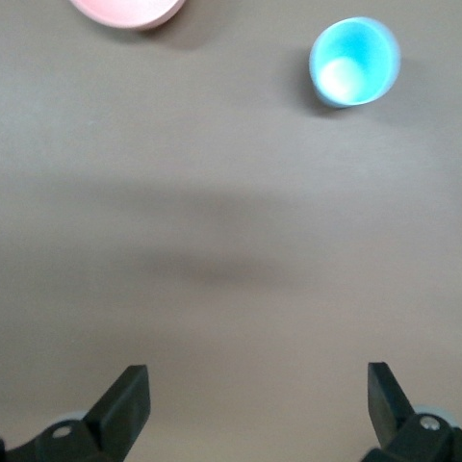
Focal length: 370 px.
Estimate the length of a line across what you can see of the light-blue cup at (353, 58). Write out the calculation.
Actual size ≈ 8.4 cm
Edge pixels: (342, 20), (367, 102)
Size in the image = √((367 − 342)² + (102 − 20)²) = 86 px
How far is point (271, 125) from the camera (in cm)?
43.3
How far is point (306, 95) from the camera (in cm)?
42.7
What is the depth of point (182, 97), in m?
0.428
